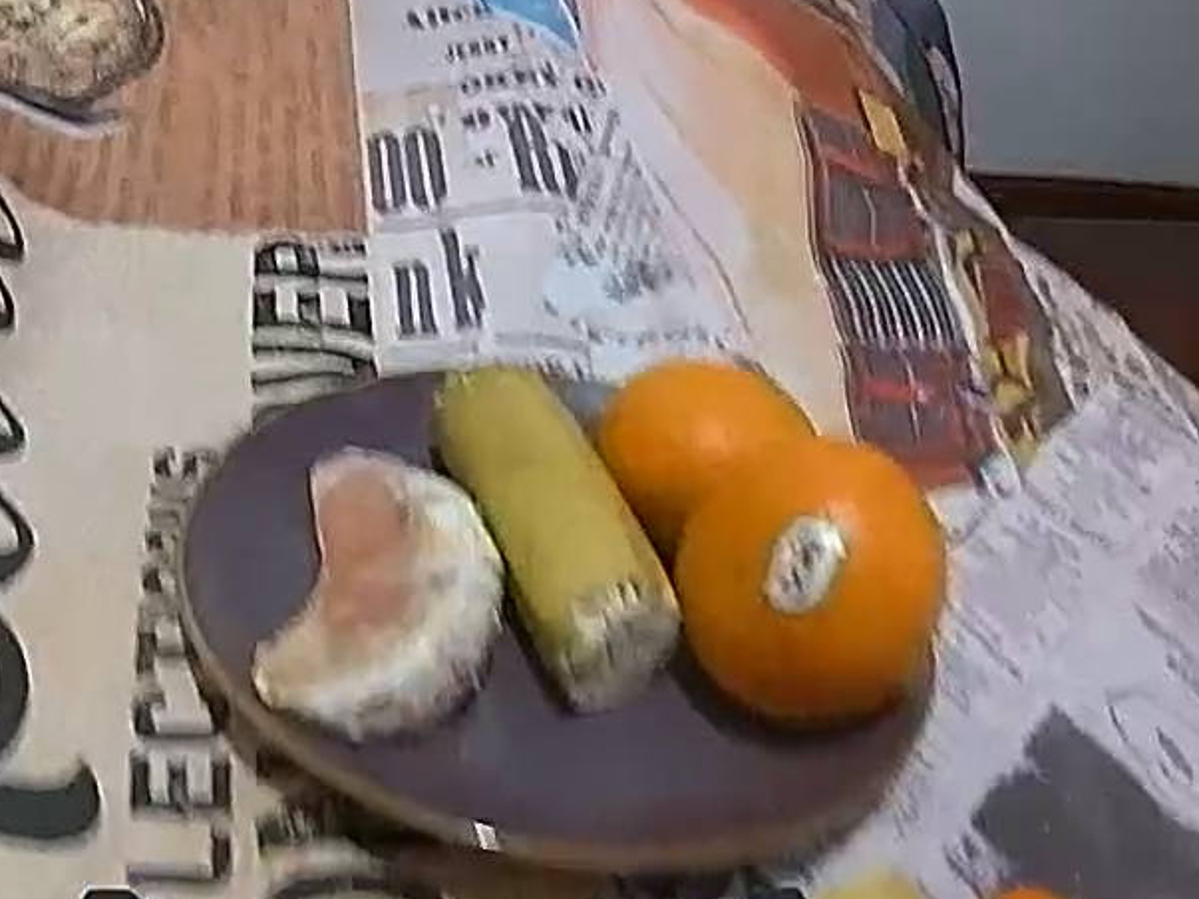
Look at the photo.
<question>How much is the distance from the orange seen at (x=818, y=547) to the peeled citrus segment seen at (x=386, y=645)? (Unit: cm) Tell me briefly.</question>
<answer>Straight line: 9.6 centimeters.</answer>
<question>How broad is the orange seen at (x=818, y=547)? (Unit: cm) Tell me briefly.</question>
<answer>Approximately 6.2 centimeters.</answer>
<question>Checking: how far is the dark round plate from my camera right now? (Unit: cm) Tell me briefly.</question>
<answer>I'd say 27.0 centimeters.</answer>
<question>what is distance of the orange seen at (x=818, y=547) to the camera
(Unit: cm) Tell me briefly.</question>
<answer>The orange seen at (x=818, y=547) sits about 25.4 centimeters away.</answer>
